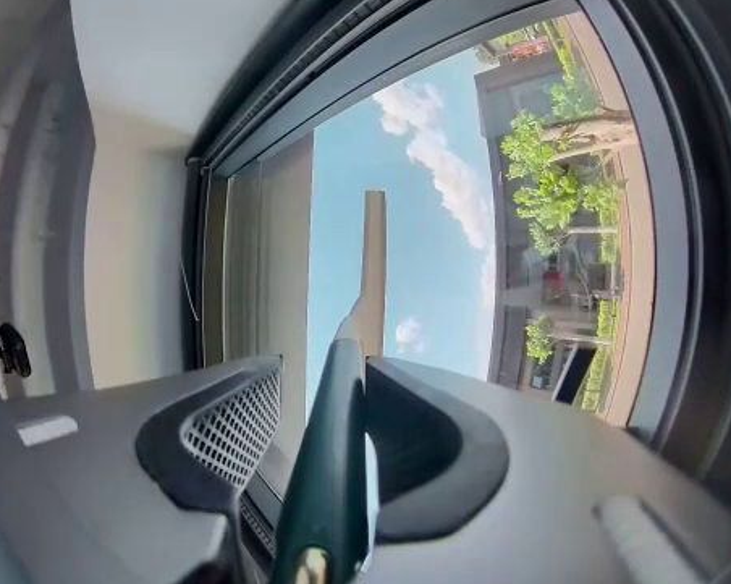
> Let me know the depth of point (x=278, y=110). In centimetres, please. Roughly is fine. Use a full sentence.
Measured from the camera, point (x=278, y=110) is 25 centimetres away.
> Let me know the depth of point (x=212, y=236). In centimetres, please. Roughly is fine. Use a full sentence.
Measured from the camera, point (x=212, y=236) is 51 centimetres away.
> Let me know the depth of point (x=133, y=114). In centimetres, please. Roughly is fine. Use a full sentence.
Measured from the camera, point (x=133, y=114) is 26 centimetres away.
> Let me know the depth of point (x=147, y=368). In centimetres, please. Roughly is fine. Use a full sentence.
Measured from the camera, point (x=147, y=368) is 52 centimetres away.
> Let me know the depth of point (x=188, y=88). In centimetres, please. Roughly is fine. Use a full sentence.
Measured from the camera, point (x=188, y=88) is 23 centimetres away.
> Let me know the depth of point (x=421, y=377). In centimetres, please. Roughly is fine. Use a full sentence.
Measured from the camera, point (x=421, y=377) is 8 centimetres away.
